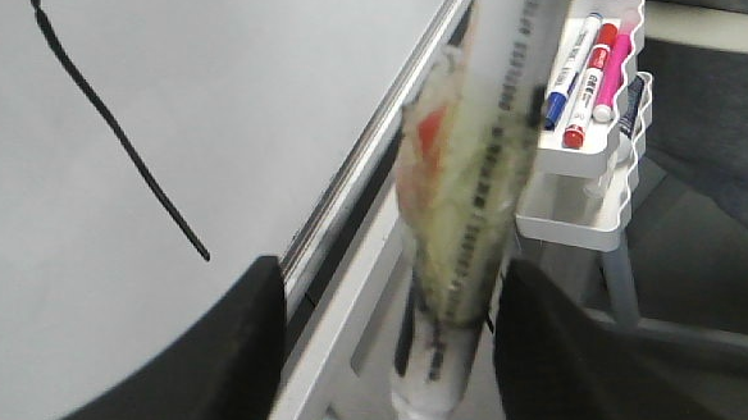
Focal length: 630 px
Measured at the fingertips, my distance to the white caddy at column 594, row 176 is 0.356 metres.
